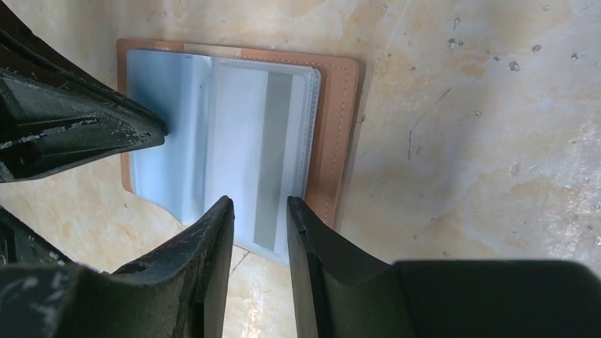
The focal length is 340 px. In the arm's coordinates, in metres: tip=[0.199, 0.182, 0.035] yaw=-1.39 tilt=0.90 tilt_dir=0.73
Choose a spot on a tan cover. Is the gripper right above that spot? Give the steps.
Tan cover: at (337, 68)
Going straight down, the gripper lands at: (281, 194)
Error right in the picture ~ 0.025 m
Error up in the picture ~ 0.057 m
Picture right, in the arm's axes = (cos(yaw), sin(yaw)) = (cos(-1.39), sin(-1.39)) = (0.180, -0.984)
Picture up, in the arm's axes = (-sin(yaw), cos(yaw)) = (0.984, 0.180)
Move = error right * picture right + error up * picture up = 0.025 * (0.180, -0.984) + 0.057 * (0.984, 0.180) = (0.061, -0.014) m
Goal = tip + move = (0.199, 0.182) + (0.061, -0.014) = (0.260, 0.168) m
Distance to move = sqrt(0.061**2 + (-0.014)**2) = 0.063 m
Lined up (within 0.02 m)? 0.063 >= 0.02, so no
